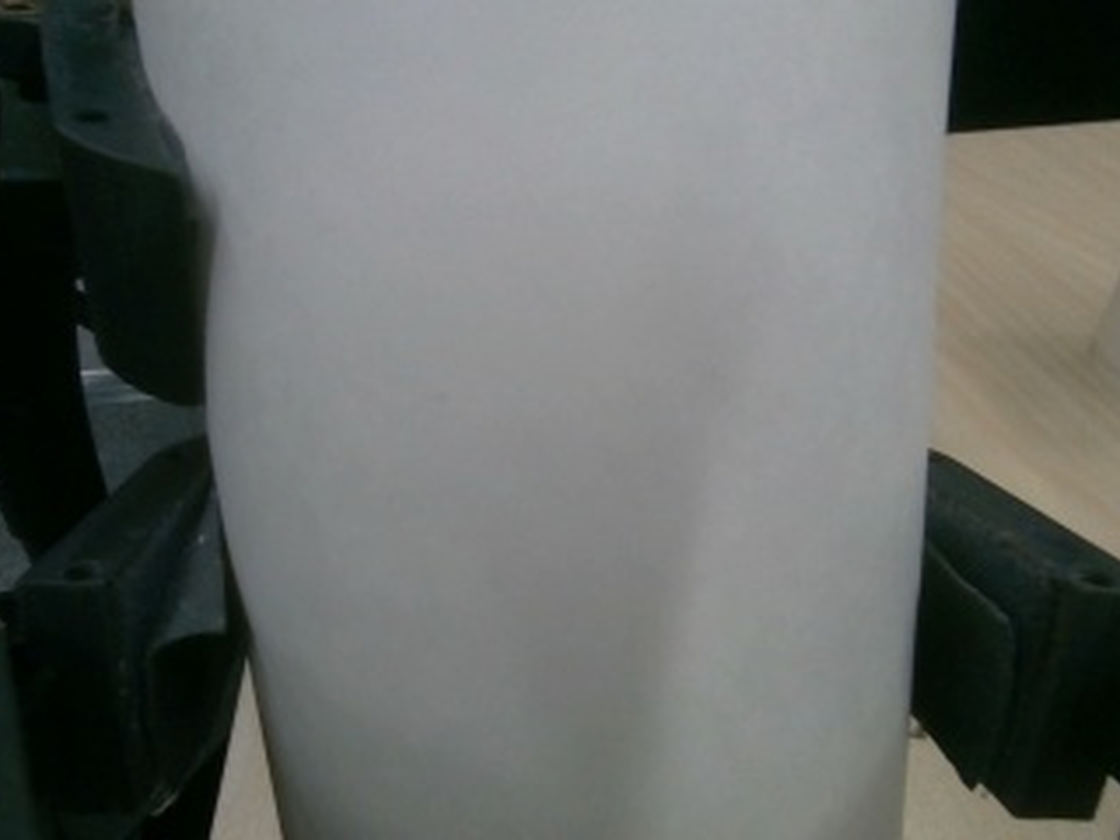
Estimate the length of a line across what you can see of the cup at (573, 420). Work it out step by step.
Actual size ~ 6.3 cm
Endpoints: (208, 420), (929, 420)
Apparent size = 929 - 208 = 721 px
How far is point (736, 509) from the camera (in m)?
0.057
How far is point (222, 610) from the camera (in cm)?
7.0
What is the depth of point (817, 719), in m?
0.063
